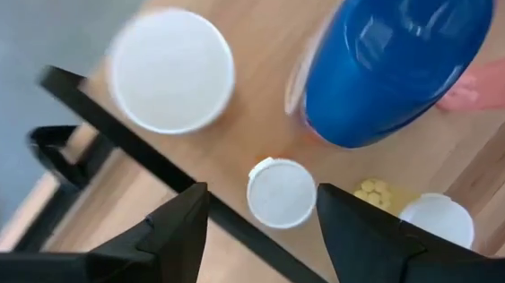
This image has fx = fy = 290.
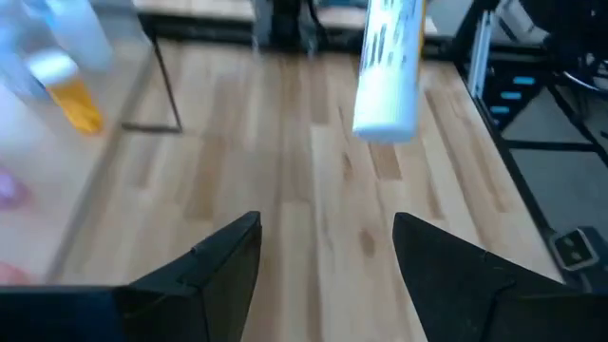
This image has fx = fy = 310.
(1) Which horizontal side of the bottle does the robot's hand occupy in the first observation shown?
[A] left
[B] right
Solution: A
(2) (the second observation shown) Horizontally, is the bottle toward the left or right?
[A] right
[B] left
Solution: B
